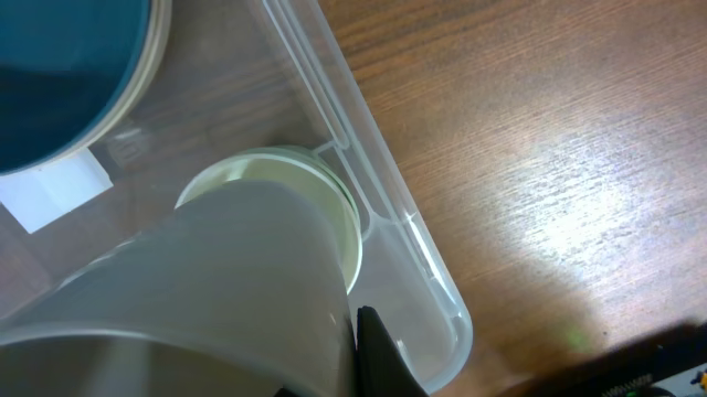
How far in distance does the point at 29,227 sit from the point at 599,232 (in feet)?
1.39

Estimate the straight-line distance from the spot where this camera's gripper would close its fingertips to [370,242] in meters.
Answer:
0.18

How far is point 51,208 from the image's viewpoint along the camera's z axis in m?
0.24

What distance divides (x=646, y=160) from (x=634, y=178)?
0.60 inches

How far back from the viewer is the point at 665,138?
267 mm

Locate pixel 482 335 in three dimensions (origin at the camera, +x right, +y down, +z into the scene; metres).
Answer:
(0.109, 0.116, 0.305)

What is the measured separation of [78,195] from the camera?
0.795 ft

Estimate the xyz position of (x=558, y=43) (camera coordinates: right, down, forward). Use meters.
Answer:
(0.138, -0.106, 0.241)

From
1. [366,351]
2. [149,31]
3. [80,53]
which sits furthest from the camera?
[80,53]

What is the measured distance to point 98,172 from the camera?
240mm

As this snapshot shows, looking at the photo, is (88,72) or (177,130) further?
(177,130)

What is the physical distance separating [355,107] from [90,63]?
0.16m

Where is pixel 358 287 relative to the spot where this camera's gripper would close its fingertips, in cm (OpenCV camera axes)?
(0.4, 3.5, 18.7)

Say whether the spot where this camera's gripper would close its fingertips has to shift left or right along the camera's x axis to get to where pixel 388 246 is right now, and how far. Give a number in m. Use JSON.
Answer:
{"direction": "right", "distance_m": 0.027}

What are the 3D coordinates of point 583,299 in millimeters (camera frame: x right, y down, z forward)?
(195, 85, 303)

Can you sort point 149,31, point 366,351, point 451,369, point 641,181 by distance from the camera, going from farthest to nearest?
point 451,369 > point 641,181 > point 149,31 > point 366,351

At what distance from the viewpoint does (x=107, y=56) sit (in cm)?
19.7

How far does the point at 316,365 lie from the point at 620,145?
0.30 metres

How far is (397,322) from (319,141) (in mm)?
160

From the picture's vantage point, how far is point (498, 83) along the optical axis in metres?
0.25

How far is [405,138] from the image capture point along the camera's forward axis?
0.827 ft

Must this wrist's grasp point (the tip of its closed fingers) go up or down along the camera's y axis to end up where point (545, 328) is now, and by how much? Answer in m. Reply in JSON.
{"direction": "down", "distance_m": 0.077}

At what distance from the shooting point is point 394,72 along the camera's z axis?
0.24m

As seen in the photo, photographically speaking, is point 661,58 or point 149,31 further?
point 661,58

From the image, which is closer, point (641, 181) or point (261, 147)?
point (261, 147)

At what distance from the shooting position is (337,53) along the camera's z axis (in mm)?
233

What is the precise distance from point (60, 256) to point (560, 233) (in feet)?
1.24
